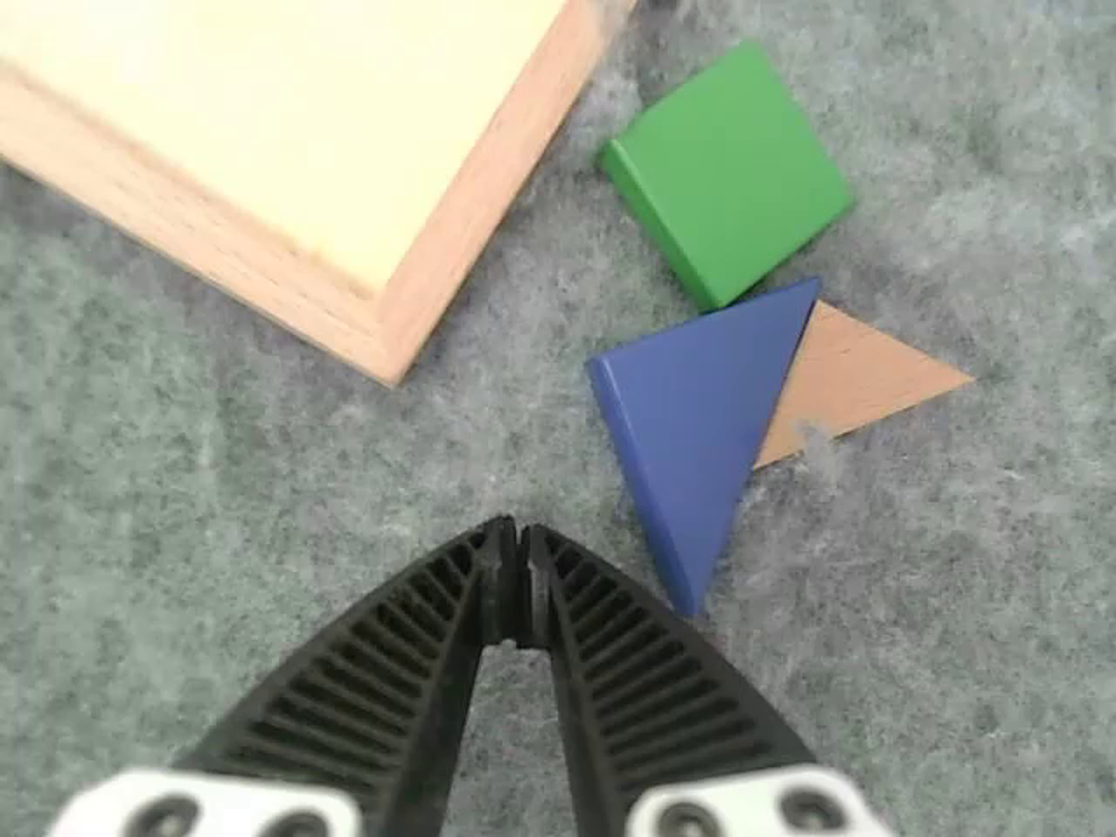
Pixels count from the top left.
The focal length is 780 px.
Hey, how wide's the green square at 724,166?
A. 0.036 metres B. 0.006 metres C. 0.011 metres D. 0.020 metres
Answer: A
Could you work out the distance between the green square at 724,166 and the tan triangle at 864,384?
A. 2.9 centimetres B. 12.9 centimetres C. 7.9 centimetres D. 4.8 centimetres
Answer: D
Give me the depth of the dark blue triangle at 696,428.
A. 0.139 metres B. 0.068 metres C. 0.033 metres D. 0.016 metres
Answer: A
